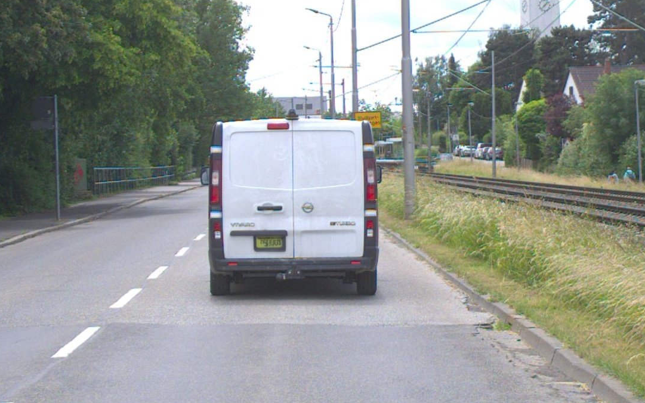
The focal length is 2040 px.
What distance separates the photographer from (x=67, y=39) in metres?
49.7

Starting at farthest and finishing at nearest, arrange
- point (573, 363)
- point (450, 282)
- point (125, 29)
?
point (125, 29)
point (450, 282)
point (573, 363)

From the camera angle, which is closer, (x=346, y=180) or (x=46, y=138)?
(x=346, y=180)

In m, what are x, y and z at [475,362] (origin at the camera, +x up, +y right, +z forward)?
(-1.22, 1.16, 15.57)

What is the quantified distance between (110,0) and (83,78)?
133 inches

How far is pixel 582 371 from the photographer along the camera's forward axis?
584 inches

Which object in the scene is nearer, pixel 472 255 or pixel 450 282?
pixel 450 282

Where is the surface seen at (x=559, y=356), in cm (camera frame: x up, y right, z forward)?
(-120, 185, 1594)

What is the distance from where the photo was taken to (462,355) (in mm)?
16158

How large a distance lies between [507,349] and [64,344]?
381 cm

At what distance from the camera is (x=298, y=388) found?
45.2 feet

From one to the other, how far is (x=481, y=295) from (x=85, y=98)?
37.6 meters

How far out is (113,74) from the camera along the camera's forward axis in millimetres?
61422

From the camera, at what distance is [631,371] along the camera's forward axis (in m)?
13.4

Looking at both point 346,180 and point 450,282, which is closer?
point 346,180

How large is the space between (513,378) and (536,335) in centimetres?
334

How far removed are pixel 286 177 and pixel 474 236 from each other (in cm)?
980

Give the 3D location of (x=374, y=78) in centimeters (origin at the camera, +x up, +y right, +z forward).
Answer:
(442, 188, 7397)

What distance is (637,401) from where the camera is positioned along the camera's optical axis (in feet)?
40.6

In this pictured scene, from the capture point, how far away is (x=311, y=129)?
21304 millimetres

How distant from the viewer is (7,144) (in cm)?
6131

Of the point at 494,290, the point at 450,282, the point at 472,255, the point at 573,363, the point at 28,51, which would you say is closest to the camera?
the point at 573,363

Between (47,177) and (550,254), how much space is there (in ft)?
137
